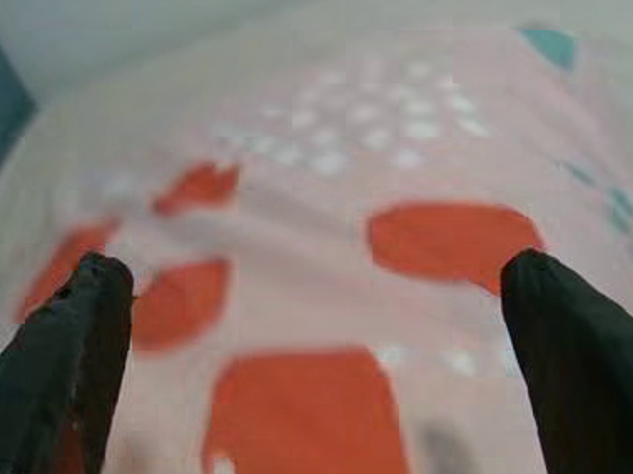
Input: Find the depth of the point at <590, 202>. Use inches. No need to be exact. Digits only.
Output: 10
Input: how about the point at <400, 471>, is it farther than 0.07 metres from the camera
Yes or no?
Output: Yes
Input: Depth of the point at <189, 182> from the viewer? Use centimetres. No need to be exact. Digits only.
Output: 29
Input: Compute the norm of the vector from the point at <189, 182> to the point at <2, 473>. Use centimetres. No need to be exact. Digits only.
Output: 23
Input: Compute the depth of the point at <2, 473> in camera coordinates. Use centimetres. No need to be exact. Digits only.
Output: 6
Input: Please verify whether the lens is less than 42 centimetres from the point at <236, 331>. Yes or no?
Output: Yes
